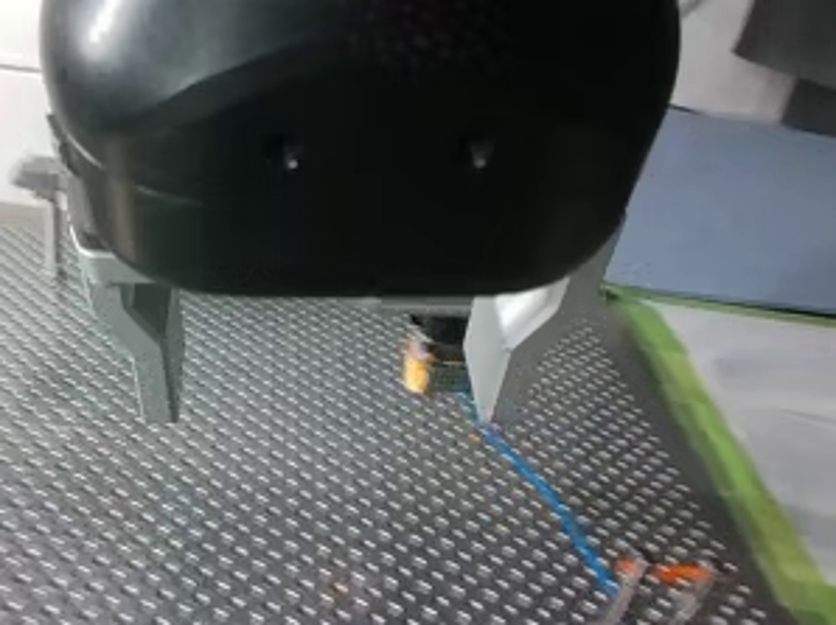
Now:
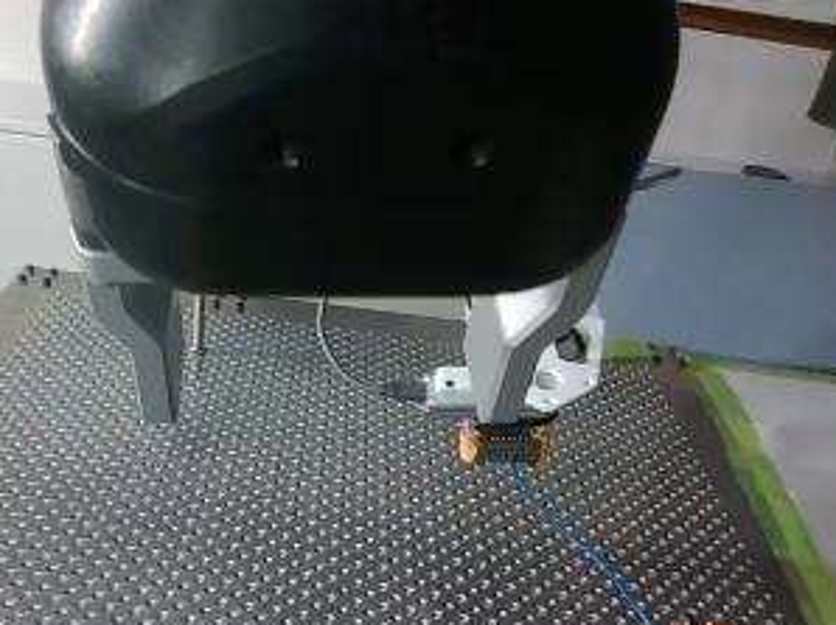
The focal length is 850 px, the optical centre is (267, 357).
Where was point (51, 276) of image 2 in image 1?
out of view
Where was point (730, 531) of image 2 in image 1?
[669, 471]
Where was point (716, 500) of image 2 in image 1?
[654, 438]
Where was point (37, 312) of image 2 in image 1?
out of view
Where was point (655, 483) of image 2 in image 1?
[583, 419]
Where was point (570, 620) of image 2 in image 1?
[487, 577]
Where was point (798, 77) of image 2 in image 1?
[724, 8]
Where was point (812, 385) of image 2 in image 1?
[748, 318]
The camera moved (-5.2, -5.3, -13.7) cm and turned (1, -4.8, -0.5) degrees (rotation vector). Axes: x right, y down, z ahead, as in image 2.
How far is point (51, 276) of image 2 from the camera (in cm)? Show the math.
Same point in image 1: out of view, so can't triangulate
Depth by eye: about 107.0 cm
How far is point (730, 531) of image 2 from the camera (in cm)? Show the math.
Same point in image 1: (669, 471)
Lens distortion: small
Without the rotation = (669, 471) rotated by (-1, 4.8, 0.5) degrees = (760, 496)
Shift in y = 496 - 531 = -35 px
Pixels from centre = 496 - 357 = 139 px
Depth = (focal length * move down - pixels from centre * move ahead) / shift = (850 * (-5.3) - 139 * (-13.7)) / (-35) = (-4505 - (-1904.3)) / (-35) = -2600.7 / (-35) = 74.3 cm
